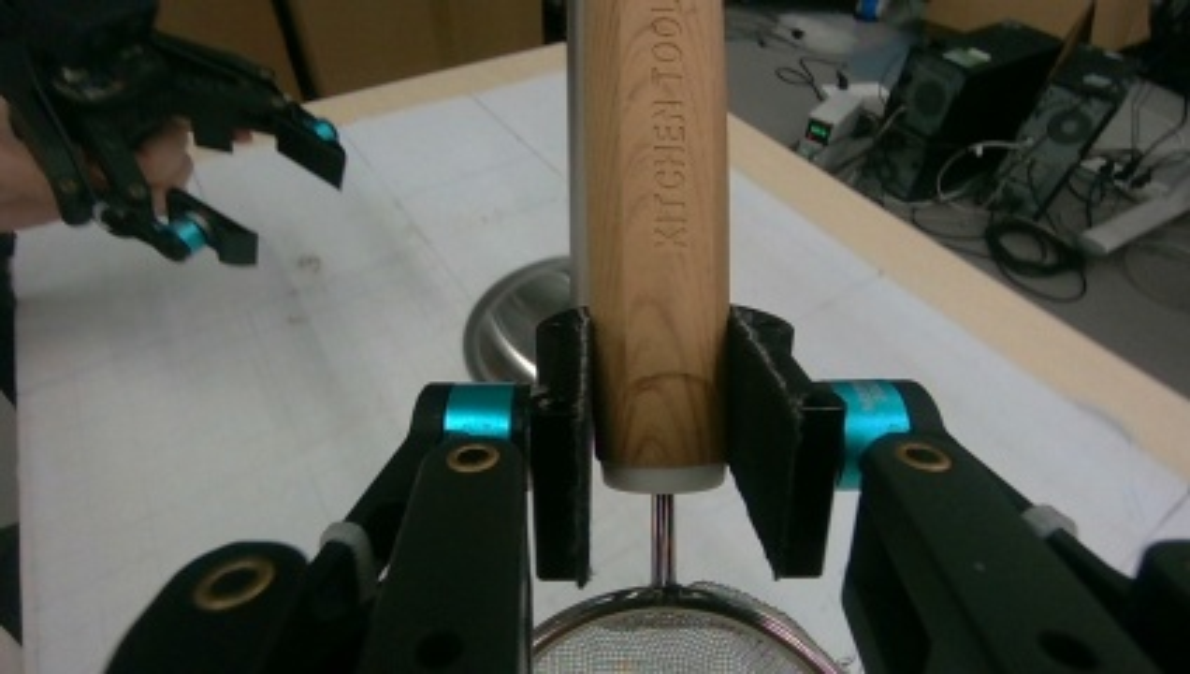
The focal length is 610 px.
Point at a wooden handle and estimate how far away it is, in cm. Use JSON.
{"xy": [655, 80], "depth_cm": 9.6}
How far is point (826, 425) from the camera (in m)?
0.07
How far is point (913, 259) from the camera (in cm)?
45.0
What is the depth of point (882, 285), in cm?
42.1
